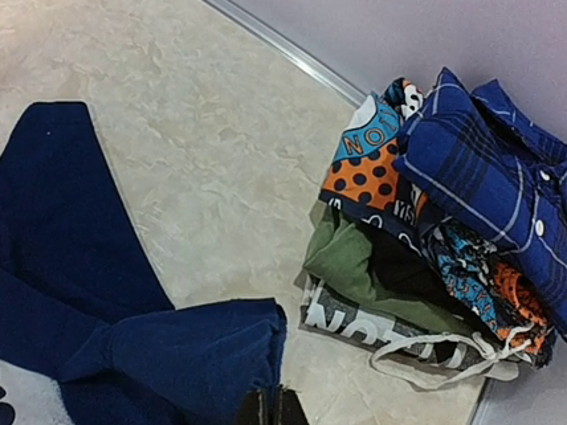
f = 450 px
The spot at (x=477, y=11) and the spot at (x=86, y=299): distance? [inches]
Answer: about 18.0 in
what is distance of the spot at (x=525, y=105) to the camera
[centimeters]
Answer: about 44.6 cm
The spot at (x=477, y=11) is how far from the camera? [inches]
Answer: about 15.7 in
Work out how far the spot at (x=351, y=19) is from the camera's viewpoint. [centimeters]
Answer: about 48.8 cm
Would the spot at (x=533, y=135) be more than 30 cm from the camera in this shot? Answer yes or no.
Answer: yes
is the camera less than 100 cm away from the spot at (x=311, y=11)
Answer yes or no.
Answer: yes
